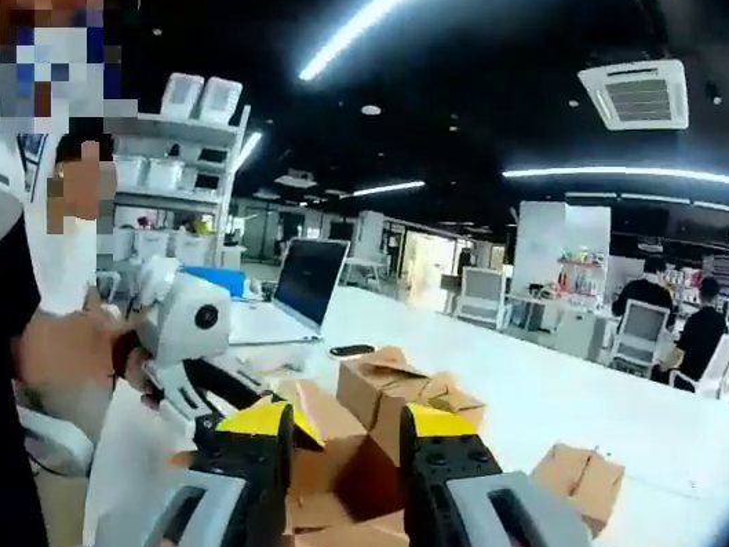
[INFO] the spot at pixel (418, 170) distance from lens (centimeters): 466.8
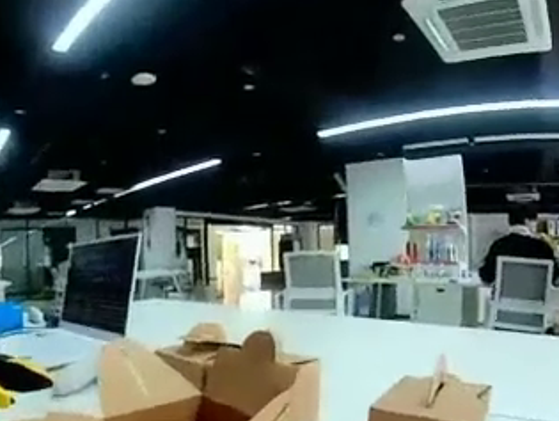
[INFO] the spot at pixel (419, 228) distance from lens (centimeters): 400.0
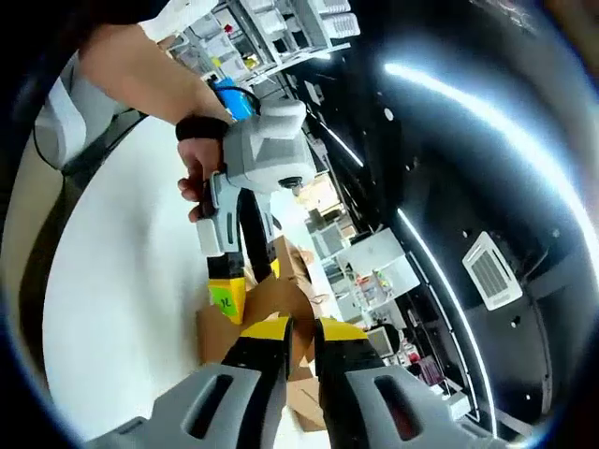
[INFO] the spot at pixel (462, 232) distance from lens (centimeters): 222.9
